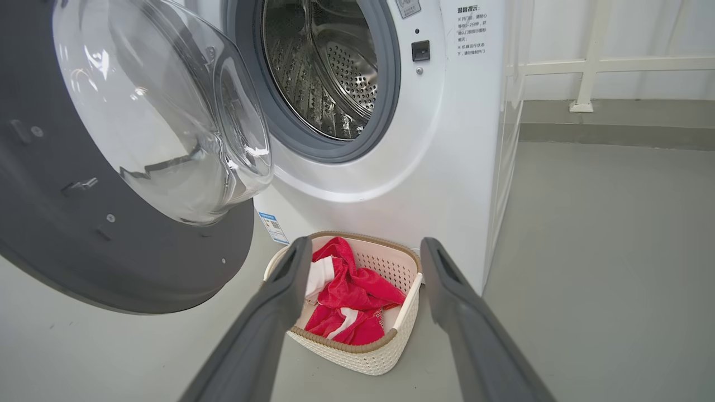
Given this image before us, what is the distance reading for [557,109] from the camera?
1060 mm

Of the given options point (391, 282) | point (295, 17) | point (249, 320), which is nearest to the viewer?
point (249, 320)

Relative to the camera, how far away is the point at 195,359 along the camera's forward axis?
625mm

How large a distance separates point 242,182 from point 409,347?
1.433 feet

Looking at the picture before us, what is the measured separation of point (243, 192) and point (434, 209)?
304mm

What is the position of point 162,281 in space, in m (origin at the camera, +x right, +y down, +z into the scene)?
(-0.197, 0.058, 0.273)

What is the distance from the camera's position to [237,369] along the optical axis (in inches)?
2.40

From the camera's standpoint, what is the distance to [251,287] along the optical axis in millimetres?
762

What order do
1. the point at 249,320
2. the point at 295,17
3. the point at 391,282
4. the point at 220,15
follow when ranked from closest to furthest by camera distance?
1. the point at 249,320
2. the point at 220,15
3. the point at 391,282
4. the point at 295,17

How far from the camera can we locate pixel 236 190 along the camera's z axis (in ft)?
1.145

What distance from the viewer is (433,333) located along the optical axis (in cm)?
55.7

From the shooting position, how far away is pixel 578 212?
2.367 feet

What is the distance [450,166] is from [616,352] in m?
0.443

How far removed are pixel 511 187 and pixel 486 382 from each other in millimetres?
945

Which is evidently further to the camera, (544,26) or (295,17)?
(544,26)

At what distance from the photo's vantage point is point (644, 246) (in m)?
0.597

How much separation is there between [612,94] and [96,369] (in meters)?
1.954

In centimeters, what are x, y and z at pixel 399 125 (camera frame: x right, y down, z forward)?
(6.7, -15.5, 43.0)

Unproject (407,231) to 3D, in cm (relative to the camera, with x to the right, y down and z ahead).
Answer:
(9.9, 1.5, 53.6)

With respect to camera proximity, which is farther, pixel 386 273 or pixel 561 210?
pixel 561 210

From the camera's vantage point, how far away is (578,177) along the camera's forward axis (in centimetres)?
83.0

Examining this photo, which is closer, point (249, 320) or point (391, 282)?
point (249, 320)

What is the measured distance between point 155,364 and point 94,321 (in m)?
0.358
